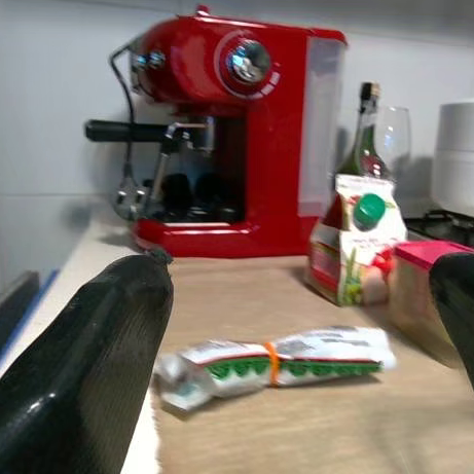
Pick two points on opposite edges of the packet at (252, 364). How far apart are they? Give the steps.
Physical size: about 13.7 cm
Edges: (162, 383), (386, 337)
Apparent size = sqrt((386 - 162)^2 + (383 - 337)^2) = 229 px
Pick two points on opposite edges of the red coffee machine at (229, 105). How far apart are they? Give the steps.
Physical size: about 26.6 cm
Edges: (213, 256), (239, 21)
Apparent size = sqrt((239 - 213)^2 + (256 - 21)^2) = 236 px
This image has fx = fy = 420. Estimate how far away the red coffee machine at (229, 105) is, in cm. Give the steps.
Depth = focal length * physical size / apparent size = 420 * 26.6 / 236 = 47.3 cm
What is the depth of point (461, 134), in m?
0.63
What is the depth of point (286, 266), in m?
0.49
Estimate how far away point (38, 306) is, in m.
0.35
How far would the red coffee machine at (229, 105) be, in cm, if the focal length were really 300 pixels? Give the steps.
Depth = focal length * physical size / apparent size = 300 * 26.6 / 236 = 33.8 cm
